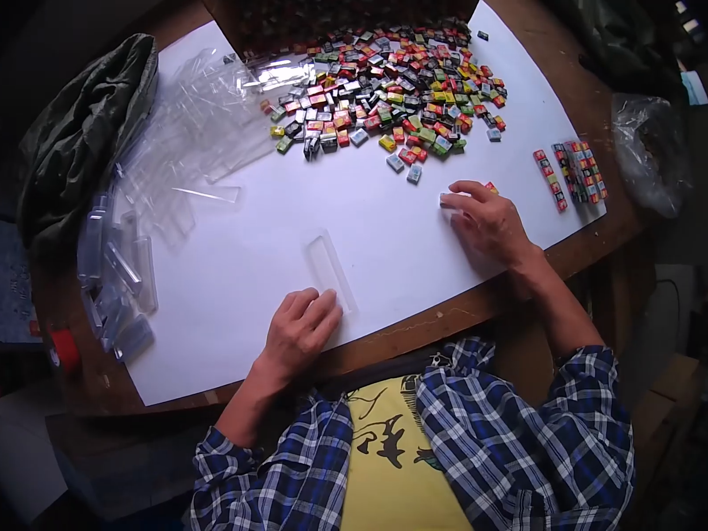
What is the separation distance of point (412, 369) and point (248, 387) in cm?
23.7

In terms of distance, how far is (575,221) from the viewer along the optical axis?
40.0 cm

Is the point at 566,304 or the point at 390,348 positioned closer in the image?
the point at 566,304

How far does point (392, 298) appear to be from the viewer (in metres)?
0.400

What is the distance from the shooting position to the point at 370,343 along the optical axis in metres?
0.400

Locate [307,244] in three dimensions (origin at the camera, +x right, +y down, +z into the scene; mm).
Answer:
(-68, -31, 397)

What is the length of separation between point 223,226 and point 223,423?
11.88 inches

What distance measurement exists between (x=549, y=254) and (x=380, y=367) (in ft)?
1.176

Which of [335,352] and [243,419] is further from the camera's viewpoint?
[335,352]

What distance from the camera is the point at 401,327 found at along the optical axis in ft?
1.318

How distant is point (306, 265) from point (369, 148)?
205 mm

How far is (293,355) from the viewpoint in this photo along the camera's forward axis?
32.9 cm

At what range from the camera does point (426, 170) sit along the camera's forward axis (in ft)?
1.310

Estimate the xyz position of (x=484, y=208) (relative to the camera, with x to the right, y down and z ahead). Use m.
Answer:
(0.171, -0.075, 0.325)

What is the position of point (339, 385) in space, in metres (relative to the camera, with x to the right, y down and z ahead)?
(-0.023, 0.182, 0.387)

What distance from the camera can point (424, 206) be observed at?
399 mm

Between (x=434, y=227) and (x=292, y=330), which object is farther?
(x=434, y=227)

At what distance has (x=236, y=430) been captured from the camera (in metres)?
0.308

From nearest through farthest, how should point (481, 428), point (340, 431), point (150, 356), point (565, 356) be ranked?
point (481, 428) < point (340, 431) < point (565, 356) < point (150, 356)

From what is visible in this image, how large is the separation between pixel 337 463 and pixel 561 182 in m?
0.573

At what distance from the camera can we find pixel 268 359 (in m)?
0.343

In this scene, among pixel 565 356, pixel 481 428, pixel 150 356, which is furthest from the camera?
pixel 150 356

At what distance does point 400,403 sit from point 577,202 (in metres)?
0.494
